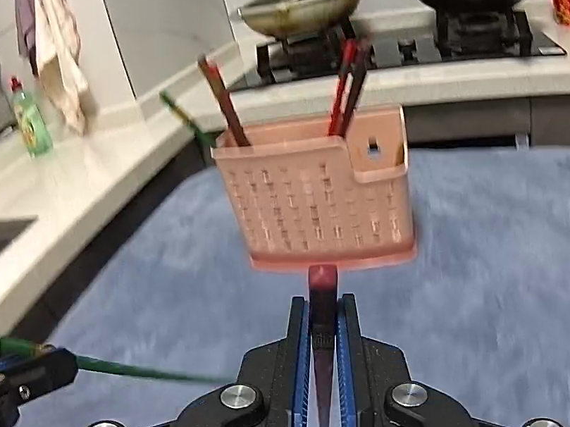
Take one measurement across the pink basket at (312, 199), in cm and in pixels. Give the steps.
True span ≈ 17.7 cm
Edge pixels: (231, 204), (406, 183)
Span in the image = √((406 - 231)² + (204 - 183)²) = 176 px
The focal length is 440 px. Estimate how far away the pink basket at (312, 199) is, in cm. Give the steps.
Depth = focal length · true span / span in the image = 440 · 17.7 / 176 = 44.2 cm
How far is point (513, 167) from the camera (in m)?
0.554
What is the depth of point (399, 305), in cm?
39.2
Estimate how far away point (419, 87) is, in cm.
75.3
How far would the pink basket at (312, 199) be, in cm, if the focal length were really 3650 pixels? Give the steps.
Depth = focal length · true span / span in the image = 3650 · 17.7 / 176 = 367.1 cm
